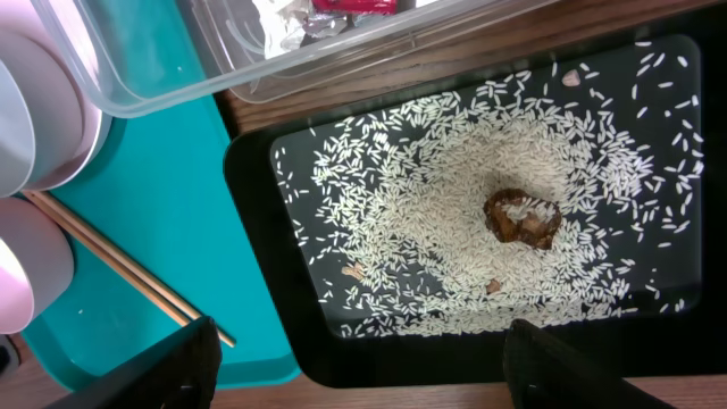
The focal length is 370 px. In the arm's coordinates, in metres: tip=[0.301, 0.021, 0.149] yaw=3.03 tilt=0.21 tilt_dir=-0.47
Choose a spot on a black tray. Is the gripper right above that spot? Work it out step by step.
Black tray: pixel (665, 345)
Where the gripper would land: (408, 175)
Error right in the picture ≈ 0.161 m
Error up in the picture ≈ -0.093 m
Picture right, in the arm's axes = (cos(yaw), sin(yaw)) = (cos(3.03), sin(3.03)) = (-0.994, 0.111)
Picture up, in the arm's axes = (-sin(yaw), cos(yaw)) = (-0.111, -0.994)
Move = error right × picture right + error up × picture up = 0.161 × (-0.994, 0.111) + (-0.093) × (-0.111, -0.994) = (-0.150, 0.110) m
Goal = tip + move = (0.301, 0.021) + (-0.150, 0.110) = (0.151, 0.131) m
Distance to move = √((-0.150)² + 0.110²) = 0.186 m
Lined up (within 0.02 m)? 0.186 ≥ 0.02, so no
